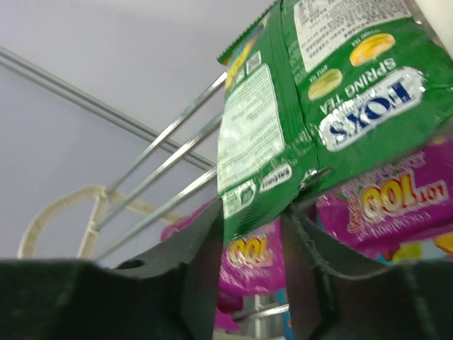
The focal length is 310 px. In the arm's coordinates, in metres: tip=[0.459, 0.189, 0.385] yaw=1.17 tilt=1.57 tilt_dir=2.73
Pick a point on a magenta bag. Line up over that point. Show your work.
Magenta bag: at (424, 196)
Spot straight below the gripper: (251, 205)
Gap right in the image ≈ 0.048 m
Gap up in the image ≈ 0.040 m
Image right, in the arm's axes = (cos(yaw), sin(yaw)) = (cos(1.17), sin(1.17)) = (0.390, 0.921)
Image up, in the arm's axes = (-sin(yaw), cos(yaw)) = (-0.921, 0.390)
Move = gap right * image right + gap up * image up = 0.048 * (0.390, 0.921) + 0.040 * (-0.921, 0.390) = (-0.018, 0.060) m
Target = tip + move = (0.459, 0.189) + (-0.018, 0.060) = (0.441, 0.249) m
Length of the move = sqrt((-0.018)^2 + 0.060^2) = 0.063 m
Lined up already (within 0.02 m)? 0.063 >= 0.02, so no
